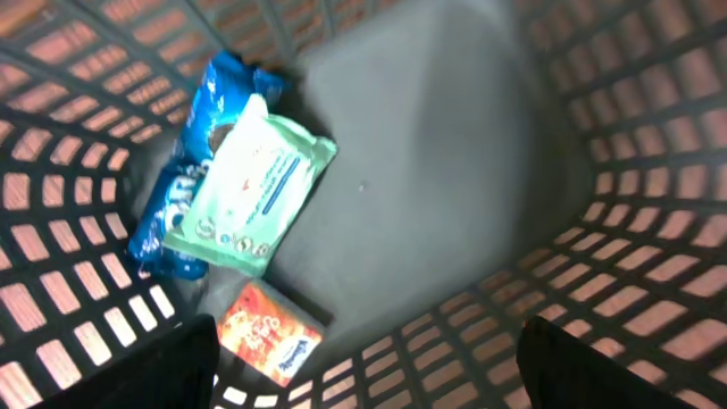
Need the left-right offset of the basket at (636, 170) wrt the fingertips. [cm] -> right 20.8 centimeters
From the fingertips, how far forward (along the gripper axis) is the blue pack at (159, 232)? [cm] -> 17.7 centimeters
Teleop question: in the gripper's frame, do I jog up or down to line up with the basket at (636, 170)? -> down
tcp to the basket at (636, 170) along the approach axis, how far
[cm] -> 19.3 centimeters
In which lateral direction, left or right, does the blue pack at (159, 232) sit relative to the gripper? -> left
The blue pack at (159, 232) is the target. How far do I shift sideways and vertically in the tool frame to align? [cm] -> left 16.1 centimeters, down 7.4 centimeters
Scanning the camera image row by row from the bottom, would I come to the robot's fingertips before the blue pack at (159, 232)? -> yes
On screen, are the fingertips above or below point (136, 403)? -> above
